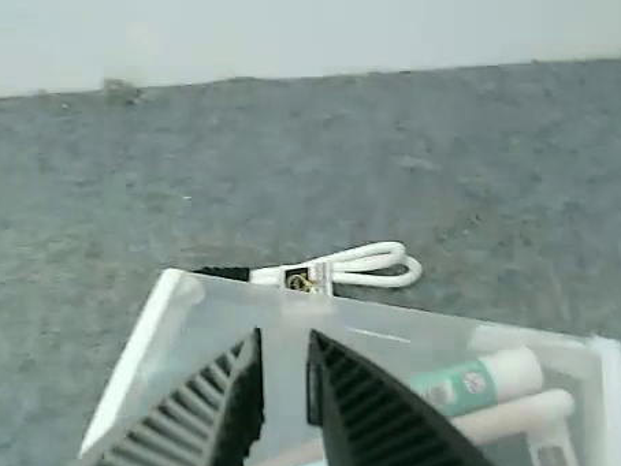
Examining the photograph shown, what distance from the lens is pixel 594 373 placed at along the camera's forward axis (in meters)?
0.291

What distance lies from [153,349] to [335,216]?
0.176 meters

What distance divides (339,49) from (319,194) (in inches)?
6.43

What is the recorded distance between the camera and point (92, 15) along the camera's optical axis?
1.845 ft

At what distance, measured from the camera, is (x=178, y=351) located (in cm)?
33.7

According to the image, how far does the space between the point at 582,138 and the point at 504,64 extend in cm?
11.7

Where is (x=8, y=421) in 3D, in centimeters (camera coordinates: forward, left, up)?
(35.4, 17.1, -10.7)

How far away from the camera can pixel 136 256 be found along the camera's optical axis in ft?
1.447

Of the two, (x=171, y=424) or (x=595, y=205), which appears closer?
(x=171, y=424)

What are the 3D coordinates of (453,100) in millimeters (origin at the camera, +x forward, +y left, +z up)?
(527, -122, 113)

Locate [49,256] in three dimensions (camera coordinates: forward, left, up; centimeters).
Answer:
(44.8, 18.7, -1.7)

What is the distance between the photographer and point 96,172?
1.683ft

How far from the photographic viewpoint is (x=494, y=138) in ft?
1.608

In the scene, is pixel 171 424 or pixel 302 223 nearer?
pixel 171 424

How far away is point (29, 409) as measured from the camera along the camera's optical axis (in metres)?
0.359

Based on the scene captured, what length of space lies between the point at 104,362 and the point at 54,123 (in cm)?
27.8

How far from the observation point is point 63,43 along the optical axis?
581 mm

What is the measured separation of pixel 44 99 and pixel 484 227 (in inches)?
16.79

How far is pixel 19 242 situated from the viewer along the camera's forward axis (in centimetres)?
46.2

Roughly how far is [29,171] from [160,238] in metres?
0.154
